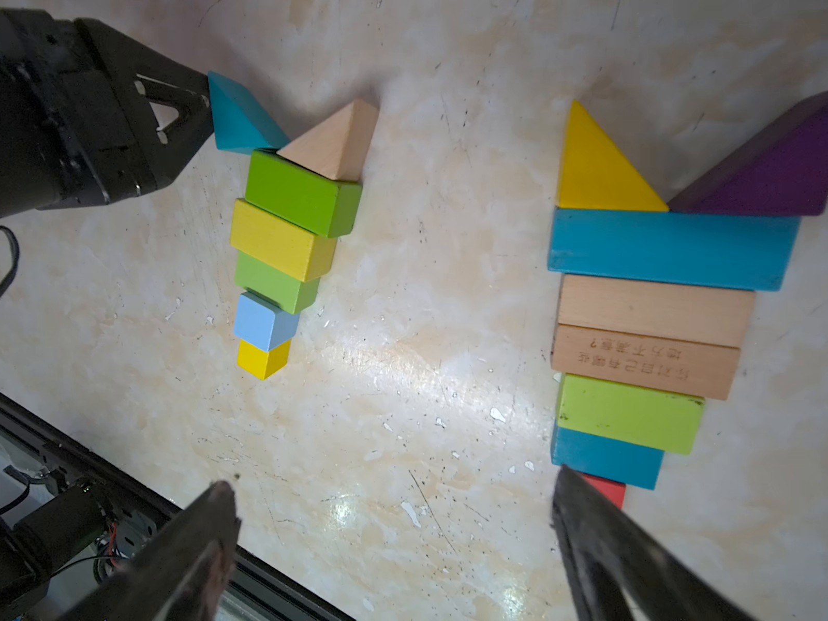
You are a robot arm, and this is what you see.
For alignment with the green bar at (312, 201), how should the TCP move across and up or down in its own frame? left: 50 mm / up: 47 mm
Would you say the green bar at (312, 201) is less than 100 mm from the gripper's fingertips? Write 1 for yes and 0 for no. 0
